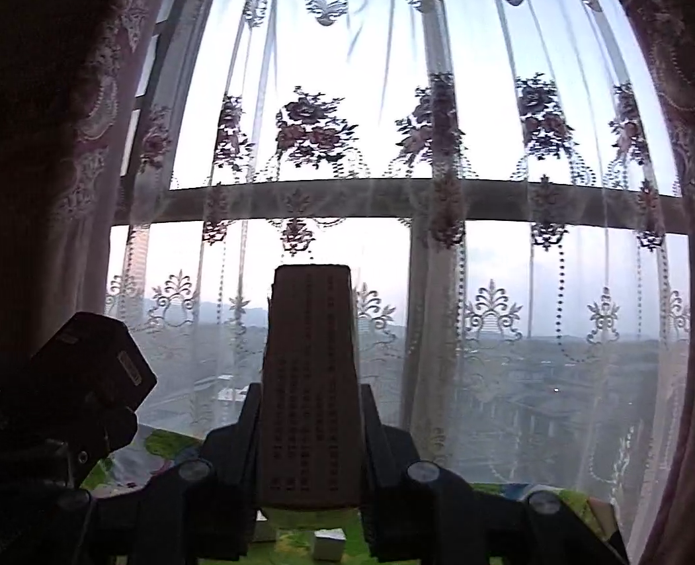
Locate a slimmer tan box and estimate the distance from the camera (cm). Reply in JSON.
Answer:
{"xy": [310, 386], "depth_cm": 9.6}

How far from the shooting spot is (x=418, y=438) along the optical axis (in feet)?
2.203

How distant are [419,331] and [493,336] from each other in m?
0.134

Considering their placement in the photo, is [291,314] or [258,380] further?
[258,380]

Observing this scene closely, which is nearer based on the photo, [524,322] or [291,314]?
[291,314]

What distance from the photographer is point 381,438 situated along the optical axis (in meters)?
0.090

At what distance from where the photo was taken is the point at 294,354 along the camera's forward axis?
10.1 centimetres

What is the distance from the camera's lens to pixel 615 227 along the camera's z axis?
63.3 cm

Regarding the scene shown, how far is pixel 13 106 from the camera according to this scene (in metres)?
0.642

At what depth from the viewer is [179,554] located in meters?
0.051

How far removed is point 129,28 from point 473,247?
34.24 inches

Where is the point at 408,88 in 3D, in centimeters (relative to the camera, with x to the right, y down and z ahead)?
(12.9, -38.9, 74.7)

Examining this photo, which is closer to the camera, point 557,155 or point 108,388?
point 108,388

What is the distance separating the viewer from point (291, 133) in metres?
0.759

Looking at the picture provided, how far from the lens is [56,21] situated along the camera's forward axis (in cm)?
66.5

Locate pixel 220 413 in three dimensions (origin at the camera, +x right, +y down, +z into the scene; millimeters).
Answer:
(-248, 259, 747)

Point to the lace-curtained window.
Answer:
(405, 94)

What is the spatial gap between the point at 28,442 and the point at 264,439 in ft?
0.325

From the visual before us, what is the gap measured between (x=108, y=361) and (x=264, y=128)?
739 mm
